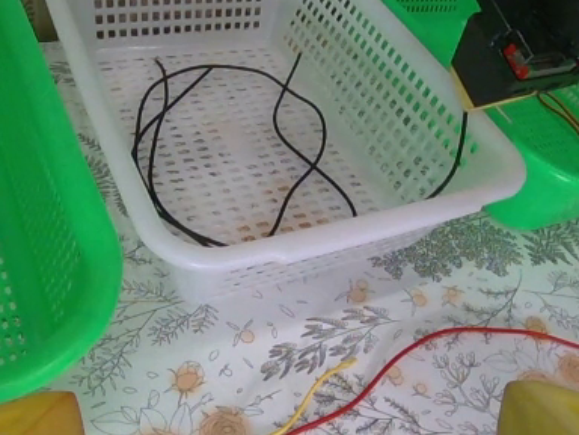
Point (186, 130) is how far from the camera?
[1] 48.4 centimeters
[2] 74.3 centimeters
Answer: 1
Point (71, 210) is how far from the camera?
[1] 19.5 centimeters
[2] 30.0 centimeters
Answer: 2
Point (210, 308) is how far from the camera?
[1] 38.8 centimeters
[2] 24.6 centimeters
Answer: 1
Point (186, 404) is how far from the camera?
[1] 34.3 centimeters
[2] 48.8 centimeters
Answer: 1
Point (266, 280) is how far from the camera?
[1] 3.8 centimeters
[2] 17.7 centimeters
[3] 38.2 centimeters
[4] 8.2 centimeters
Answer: 3
